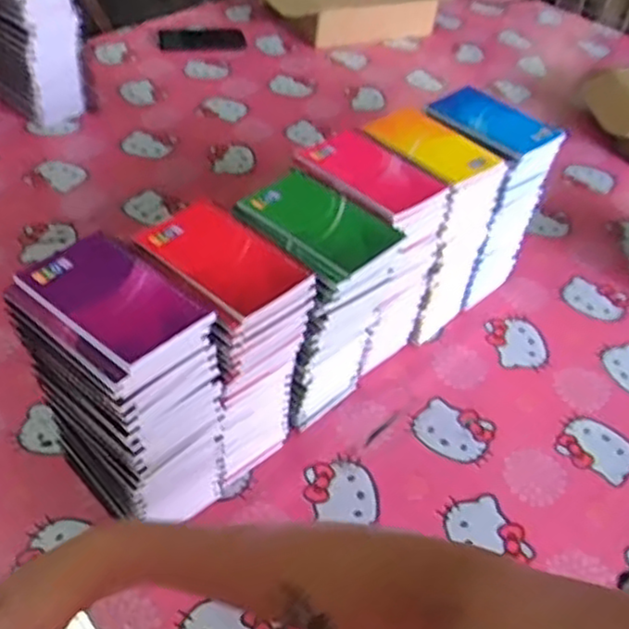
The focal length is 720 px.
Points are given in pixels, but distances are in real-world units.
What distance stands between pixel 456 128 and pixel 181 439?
1.582 feet

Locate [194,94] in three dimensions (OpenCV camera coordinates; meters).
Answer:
(-0.214, -0.392, 1.289)

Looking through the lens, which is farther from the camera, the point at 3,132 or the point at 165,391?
the point at 3,132

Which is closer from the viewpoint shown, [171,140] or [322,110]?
[171,140]

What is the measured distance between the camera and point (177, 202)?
104.0 centimetres

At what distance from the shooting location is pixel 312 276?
0.591 m

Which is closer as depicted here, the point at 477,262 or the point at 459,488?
the point at 459,488

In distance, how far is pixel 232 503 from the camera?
0.684 m

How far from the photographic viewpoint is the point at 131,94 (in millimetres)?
1258

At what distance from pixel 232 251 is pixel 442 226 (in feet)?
0.831

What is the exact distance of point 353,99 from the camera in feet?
4.409

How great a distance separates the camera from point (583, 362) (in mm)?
915

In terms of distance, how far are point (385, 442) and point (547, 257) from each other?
45.9cm

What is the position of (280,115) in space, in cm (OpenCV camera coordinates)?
(-6.1, -35.1, 128.3)

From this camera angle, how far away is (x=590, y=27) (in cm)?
203.5

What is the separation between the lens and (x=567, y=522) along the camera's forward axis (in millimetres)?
729

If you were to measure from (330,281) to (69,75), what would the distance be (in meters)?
0.744

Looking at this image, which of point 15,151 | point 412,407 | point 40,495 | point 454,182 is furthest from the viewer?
point 15,151

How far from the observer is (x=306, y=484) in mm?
711

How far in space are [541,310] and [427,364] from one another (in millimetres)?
206

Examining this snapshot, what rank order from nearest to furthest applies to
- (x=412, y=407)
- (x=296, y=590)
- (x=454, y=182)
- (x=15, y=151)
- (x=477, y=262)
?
(x=296, y=590), (x=454, y=182), (x=412, y=407), (x=477, y=262), (x=15, y=151)

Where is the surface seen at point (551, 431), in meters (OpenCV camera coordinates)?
(0.267, 0.132, 0.815)

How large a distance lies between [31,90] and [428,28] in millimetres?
874
